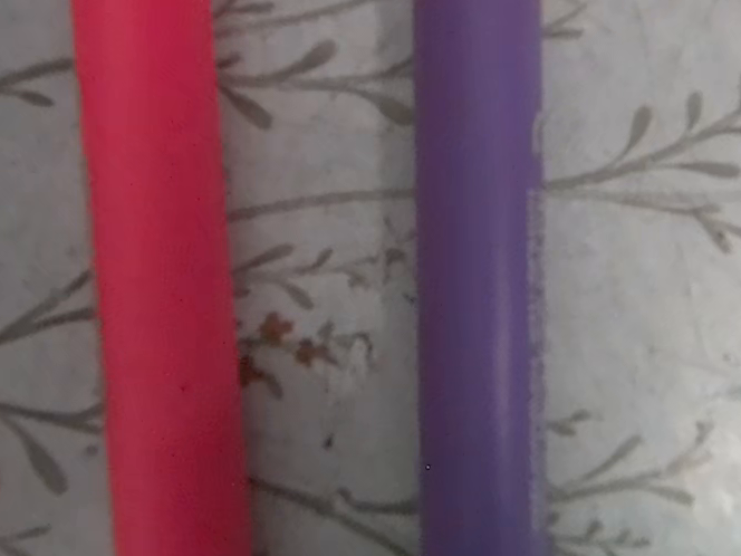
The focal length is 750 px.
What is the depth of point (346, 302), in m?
0.096
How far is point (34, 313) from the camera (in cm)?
9.5
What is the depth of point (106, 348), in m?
0.085
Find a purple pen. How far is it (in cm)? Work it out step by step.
Position in the image: (477, 3)
Endpoints: (419, 293), (538, 292)
Size in the image = √((538 − 419)² + (293 − 292)²) = 119 px
Physical size ≈ 1.3 cm
Distance from the camera = focal length × physical size / size in the image = 750 × 1.3 / 119 = 8.2 cm
